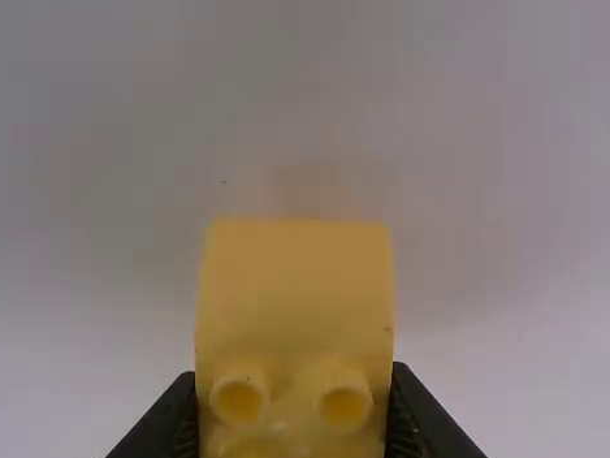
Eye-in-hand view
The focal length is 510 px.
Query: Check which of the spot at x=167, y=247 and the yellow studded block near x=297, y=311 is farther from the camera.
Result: It's the spot at x=167, y=247.
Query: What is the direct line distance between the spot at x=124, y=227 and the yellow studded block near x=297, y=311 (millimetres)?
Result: The distance is about 48mm.
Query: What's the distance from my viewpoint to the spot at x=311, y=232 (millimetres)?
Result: Roughly 88mm.
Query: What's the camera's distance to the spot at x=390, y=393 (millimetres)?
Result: It's about 83mm away.
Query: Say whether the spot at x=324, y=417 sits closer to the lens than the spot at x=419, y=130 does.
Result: yes
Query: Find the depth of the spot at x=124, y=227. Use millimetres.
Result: The spot at x=124, y=227 sits about 107mm away.
